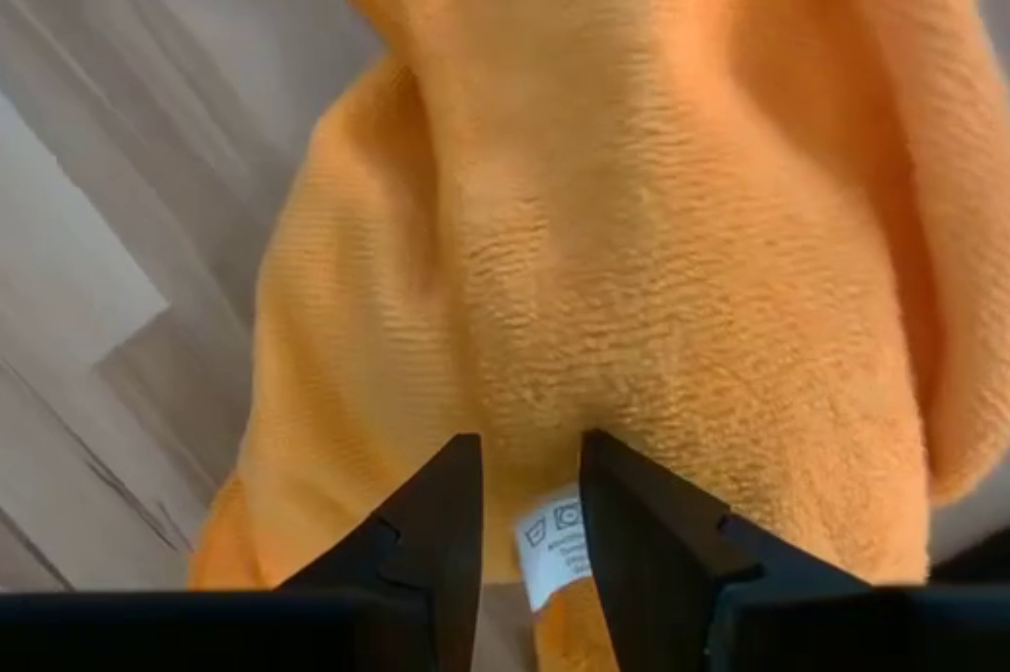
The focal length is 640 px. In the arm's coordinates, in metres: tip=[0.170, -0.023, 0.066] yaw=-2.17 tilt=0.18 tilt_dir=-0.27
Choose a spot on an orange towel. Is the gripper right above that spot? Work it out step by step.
Orange towel: pixel (515, 390)
Where the gripper would land: (541, 450)
Gap right in the image ≈ -0.005 m
Gap up in the image ≈ 0.011 m
Image right, in the arm's axes = (cos(yaw), sin(yaw)) = (cos(-2.17), sin(-2.17)) = (-0.564, -0.826)
Image up, in the arm's axes = (-sin(yaw), cos(yaw)) = (0.826, -0.564)
Move = gap right × image right + gap up × image up = -0.005 × (-0.564, -0.826) + 0.011 × (0.826, -0.564) = (0.012, -0.002) m
Goal = tip + move = (0.170, -0.023) + (0.012, -0.002) = (0.182, -0.025) m
Length of the move = √(0.012² + (-0.002)²) = 0.012 m
Lined up (within 0.02 m)? 0.012 < 0.02, so yes
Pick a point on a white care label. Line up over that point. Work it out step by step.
White care label: pixel (541, 550)
Where the gripper would land: (541, 450)
Gap right in the image ≈ -0.001 m
Gap up in the image ≈ -0.019 m
Image right, in the arm's axes = (cos(yaw), sin(yaw)) = (cos(-2.17), sin(-2.17)) = (-0.564, -0.826)
Image up, in the arm's axes = (-sin(yaw), cos(yaw)) = (0.826, -0.564)
Move = gap right × image right + gap up × image up = -0.001 × (-0.564, -0.826) + (-0.019) × (0.826, -0.564) = (-0.015, 0.012) m
Goal = tip + move = (0.170, -0.023) + (-0.015, 0.012) = (0.155, -0.011) m
Length of the move = √((-0.015)² + 0.012²) = 0.019 m
Lined up before the move (within 0.02 m)? 0.019 < 0.02, so yes
